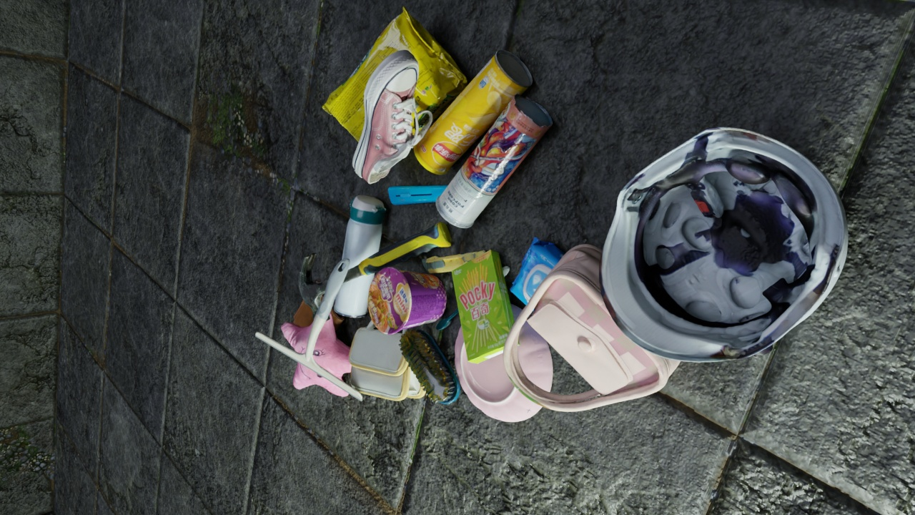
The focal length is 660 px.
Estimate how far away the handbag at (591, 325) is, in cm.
86.4
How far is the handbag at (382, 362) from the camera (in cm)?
120.4
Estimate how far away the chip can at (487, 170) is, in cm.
98.4
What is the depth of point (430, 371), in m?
1.077
